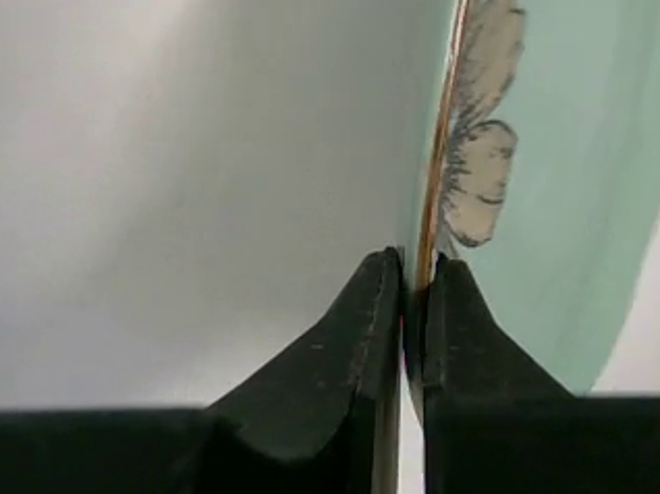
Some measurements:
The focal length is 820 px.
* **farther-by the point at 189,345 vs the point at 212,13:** 5 cm
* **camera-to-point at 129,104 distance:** 23 cm
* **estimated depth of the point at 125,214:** 25 cm
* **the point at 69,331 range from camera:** 26 cm
